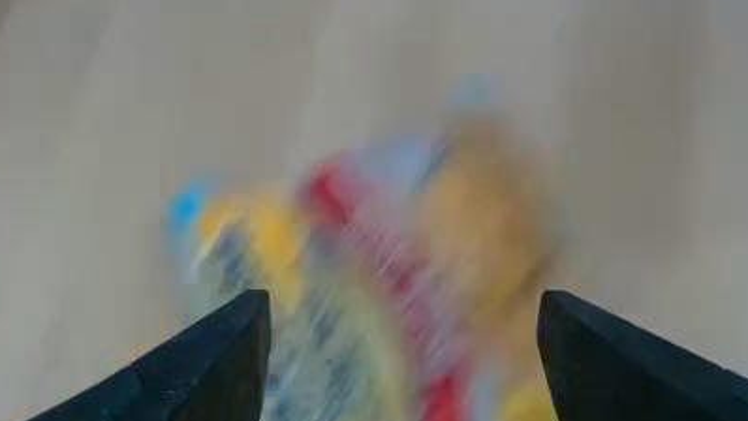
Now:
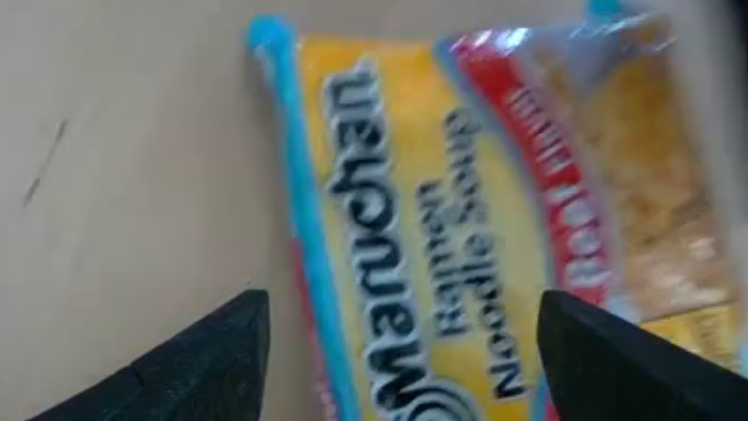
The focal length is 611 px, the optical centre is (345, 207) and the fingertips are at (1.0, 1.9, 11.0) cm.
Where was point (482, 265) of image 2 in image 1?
[340, 383]
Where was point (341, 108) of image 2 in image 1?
[229, 259]
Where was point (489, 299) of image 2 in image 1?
[349, 404]
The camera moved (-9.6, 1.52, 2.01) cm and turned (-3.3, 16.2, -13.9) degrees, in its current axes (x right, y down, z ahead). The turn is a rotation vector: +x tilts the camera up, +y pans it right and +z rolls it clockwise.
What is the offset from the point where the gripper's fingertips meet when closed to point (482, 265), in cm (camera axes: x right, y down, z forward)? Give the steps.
Match in image 1: (340, 383)
Lens distortion: small
Without the rotation = (340, 383) rotated by (3.3, -16.2, 13.9) degrees = (125, 326)
Shift in x = 125 - 482 = -357 px
Pixels from centre = 125 - 345 = -220 px
Depth = (focal length * move right - pixels from centre * move ahead) / shift = (611 * (-9.6) - (-220) * 2.01) / (-357) = (-5865.6 - (-442.2)) / (-357) = -5423.4 / (-357) = 15.2 cm
Right of the camera = (x - centre x) * depth / focal length = (482 - 345) * 15.2 / 611 = 3.4 cm
Down from the camera = (y - centre y) * depth / focal length = (265 - 207) * 15.2 / 611 = 1.4 cm
From the fingertips = (right, down, depth) - fingertips = (3.4, 1.4, 15.2) - (1.0, 1.9, 11.0) = (2.4, -0.5, 4.2) cm
Between the fingers? no
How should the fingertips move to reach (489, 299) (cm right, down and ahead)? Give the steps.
Match in image 1: (349, 404)
Lens distortion: small
Without the rotation = (349, 404) rotated by (3.3, -16.2, 13.9) degrees = (129, 348)
Shift in x = 129 - 489 = -360 px
Pixels from centre = 129 - 345 = -216 px
Depth = (focal length * move right - pixels from centre * move ahead) / shift = (611 * (-9.6) - (-216) * 2.01) / (-360) = (-5865.6 - (-434.16)) / (-360) = -5431.44 / (-360) = 15.1 cm
Right of the camera = (x - centre x) * depth / focal length = (489 - 345) * 15.1 / 611 = 3.6 cm
Down from the camera = (y - centre y) * depth / focal length = (299 - 207) * 15.1 / 611 = 2.3 cm
From the fingertips = (right, down, depth) - fingertips = (3.6, 2.3, 15.1) - (1.0, 1.9, 11.0) = (2.6, 0.4, 4.1) cm
Between the fingers? no
